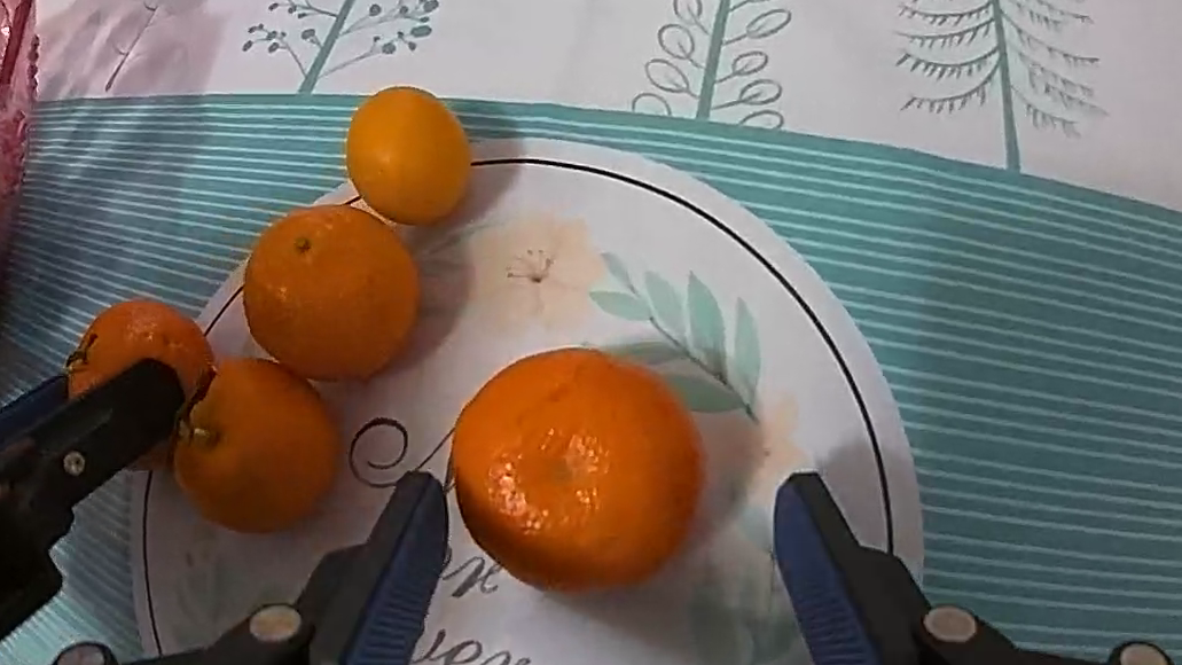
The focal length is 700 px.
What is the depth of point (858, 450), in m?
0.14
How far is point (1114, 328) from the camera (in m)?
0.13
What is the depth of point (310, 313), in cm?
14.0
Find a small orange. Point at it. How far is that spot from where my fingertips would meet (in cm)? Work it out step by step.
Where the fingertips would meet: at (616, 496), depth ≈ 12.9 cm
Small orange: at (579, 453), depth ≈ 11.4 cm
Forward = object depth - fingertip depth = 11.4 - 12.9 = -1.5 cm
Right of the fingertips ≈ -0.6 cm
Down from the fingertips ≈ -1.2 cm
Straight-line distance = √(forward² + right² + down²) = √((-1.5)² + (-0.6)² + (-1.2)²) = 2.0 cm
